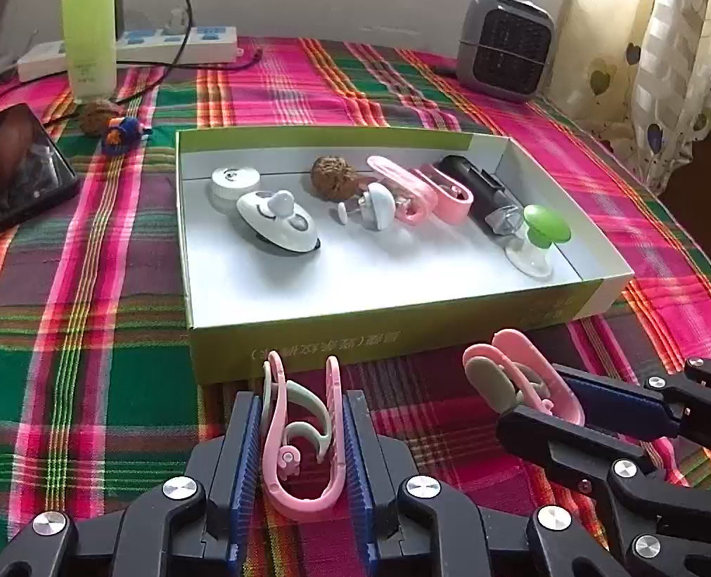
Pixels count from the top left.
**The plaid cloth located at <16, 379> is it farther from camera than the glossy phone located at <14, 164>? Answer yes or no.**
No.

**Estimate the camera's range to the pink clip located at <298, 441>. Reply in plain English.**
The depth is 0.121 metres.

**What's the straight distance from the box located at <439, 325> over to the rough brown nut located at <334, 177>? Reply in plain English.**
About 0.109 metres.

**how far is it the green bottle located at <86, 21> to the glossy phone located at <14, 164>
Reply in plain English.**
Roughly 0.143 metres in a straight line.

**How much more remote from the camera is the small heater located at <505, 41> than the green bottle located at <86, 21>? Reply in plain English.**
Roughly 0.182 metres farther from the camera.

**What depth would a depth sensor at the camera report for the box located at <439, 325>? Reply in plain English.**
0.177 metres, roughly.

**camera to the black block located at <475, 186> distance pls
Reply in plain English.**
About 0.268 metres from the camera.

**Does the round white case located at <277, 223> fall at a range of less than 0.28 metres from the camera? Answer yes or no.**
Yes.

